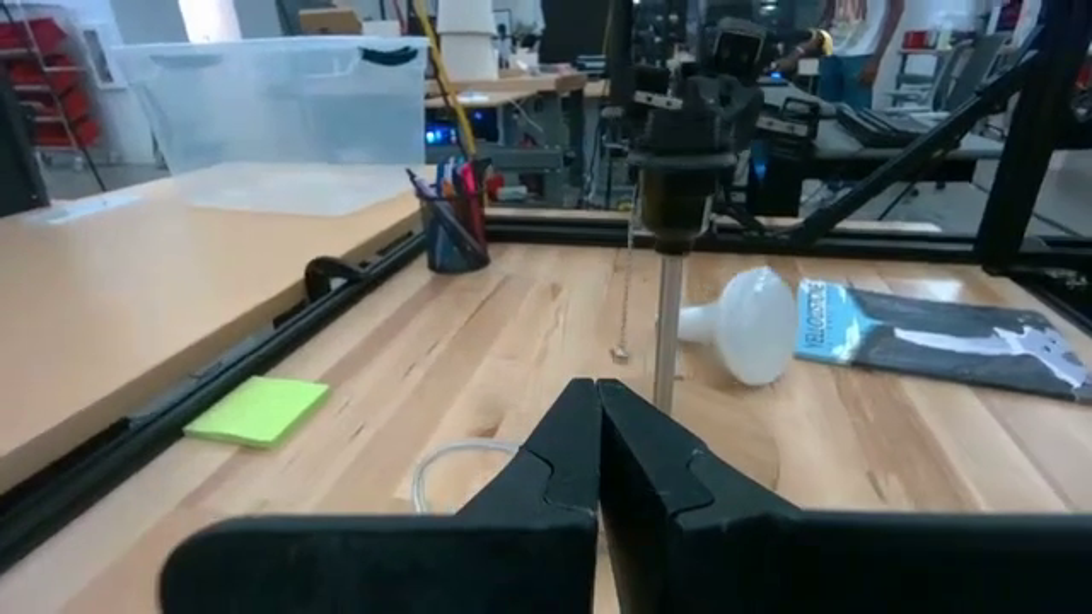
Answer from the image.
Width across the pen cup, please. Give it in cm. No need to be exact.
About 7 centimeters.
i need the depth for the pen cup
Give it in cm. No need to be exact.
About 66 centimeters.
